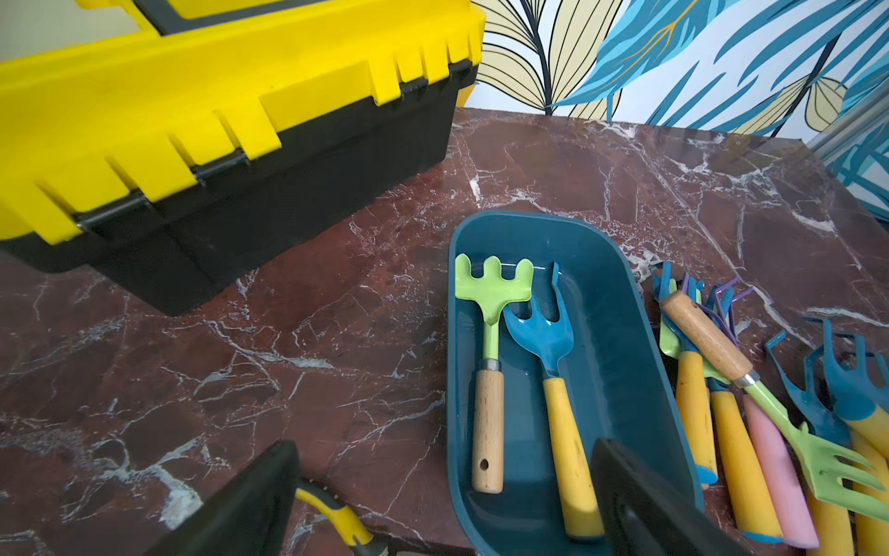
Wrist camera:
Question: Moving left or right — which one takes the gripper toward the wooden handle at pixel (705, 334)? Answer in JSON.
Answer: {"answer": "right"}

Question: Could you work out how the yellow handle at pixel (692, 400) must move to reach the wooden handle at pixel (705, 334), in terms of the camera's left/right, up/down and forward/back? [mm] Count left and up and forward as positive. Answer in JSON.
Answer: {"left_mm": -27, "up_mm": 47, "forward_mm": 20}

